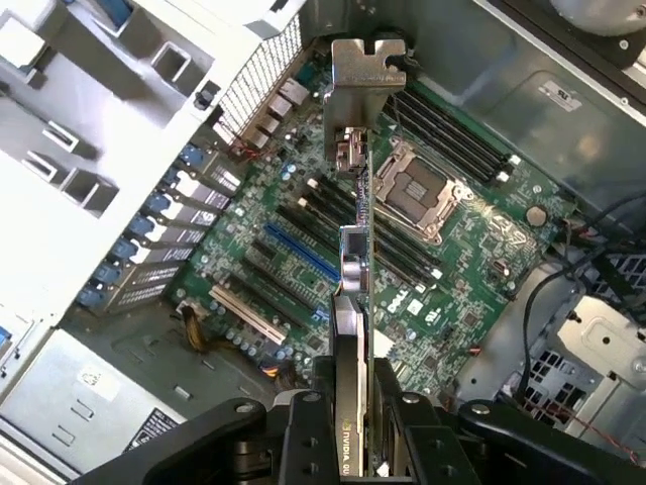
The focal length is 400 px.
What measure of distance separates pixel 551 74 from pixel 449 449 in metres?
0.282

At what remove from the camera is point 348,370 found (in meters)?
0.155

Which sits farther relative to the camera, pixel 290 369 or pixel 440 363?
pixel 440 363

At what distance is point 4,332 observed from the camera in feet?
0.838

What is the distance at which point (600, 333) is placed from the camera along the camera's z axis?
317mm

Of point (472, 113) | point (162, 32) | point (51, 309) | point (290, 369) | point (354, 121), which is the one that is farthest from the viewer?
point (162, 32)

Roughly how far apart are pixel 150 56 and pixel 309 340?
0.336 metres

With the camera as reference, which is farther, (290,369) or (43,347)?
(290,369)

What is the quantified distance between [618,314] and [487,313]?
0.110 m

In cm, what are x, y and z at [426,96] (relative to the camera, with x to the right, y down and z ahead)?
(10.3, -15.0, 39.7)

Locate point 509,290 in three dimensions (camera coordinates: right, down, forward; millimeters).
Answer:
(184, 43, 393)

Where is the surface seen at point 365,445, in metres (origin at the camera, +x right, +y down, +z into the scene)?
(0.016, 0.076, 0.151)

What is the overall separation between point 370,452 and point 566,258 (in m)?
0.351

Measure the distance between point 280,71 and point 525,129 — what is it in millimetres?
226

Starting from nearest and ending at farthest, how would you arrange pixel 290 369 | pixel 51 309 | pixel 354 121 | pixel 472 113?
pixel 354 121 → pixel 51 309 → pixel 290 369 → pixel 472 113

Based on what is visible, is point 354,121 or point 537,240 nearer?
point 354,121

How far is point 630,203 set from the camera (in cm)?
34.9

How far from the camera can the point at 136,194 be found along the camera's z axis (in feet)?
0.811

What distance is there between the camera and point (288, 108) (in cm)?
36.9

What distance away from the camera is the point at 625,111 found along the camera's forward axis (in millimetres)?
252

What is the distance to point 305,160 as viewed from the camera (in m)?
0.396

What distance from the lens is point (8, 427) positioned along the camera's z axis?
24.6 centimetres

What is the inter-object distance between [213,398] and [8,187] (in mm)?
329
